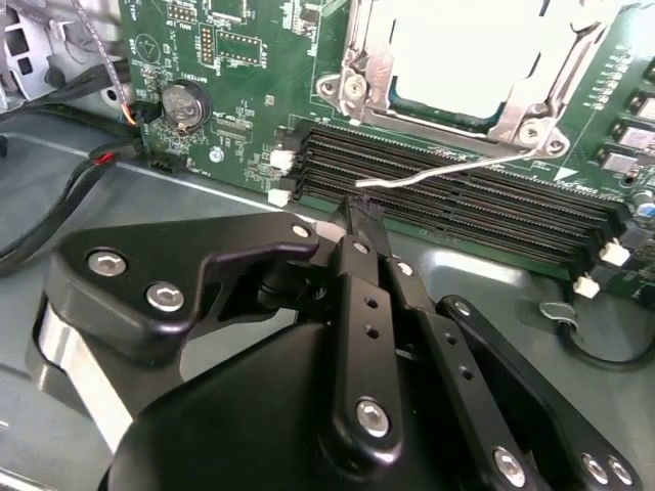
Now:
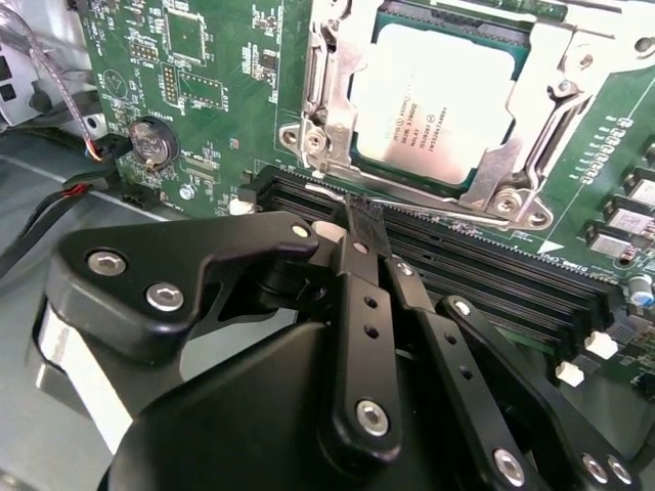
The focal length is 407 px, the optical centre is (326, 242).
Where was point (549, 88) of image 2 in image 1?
[570, 22]
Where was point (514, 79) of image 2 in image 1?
[541, 15]
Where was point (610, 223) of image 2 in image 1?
[620, 141]
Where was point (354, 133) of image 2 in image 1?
[394, 77]
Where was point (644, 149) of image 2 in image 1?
[647, 74]
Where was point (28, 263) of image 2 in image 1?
[69, 227]
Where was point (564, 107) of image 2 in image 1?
[585, 39]
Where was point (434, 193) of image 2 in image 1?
[464, 130]
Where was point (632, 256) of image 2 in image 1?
[636, 173]
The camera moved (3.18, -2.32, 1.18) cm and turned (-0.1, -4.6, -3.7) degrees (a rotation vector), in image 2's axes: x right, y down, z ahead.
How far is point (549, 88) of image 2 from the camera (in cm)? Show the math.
Match in image 1: (570, 22)
Lens distortion: small
With the camera's turn undone = (570, 22) rotated by (0.1, 4.6, 3.7) degrees = (632, 27)
Shift in x = 632 - 549 = 83 px
Pixels from centre = 632 - 326 = 306 px
Depth = (focal length × move right - pixels from centre × move ahead) / shift = (407 × 3.18 - 306 × 1.18) / 83 = (1294.26 - 361.08) / 83 = 933.18 / 83 = 11.2 cm
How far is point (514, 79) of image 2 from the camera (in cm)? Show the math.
Match in image 1: (541, 15)
Lens distortion: small
With the camera's turn undone = (541, 15) rotated by (0.1, 4.6, 3.7) degrees = (600, 19)
Shift in x = 600 - 514 = 86 px
Pixels from centre = 600 - 326 = 274 px
Depth = (focal length × move right - pixels from centre × move ahead) / shift = (407 × 3.18 - 274 × 1.18) / 86 = (1294.26 - 323.32) / 86 = 970.94 / 86 = 11.3 cm
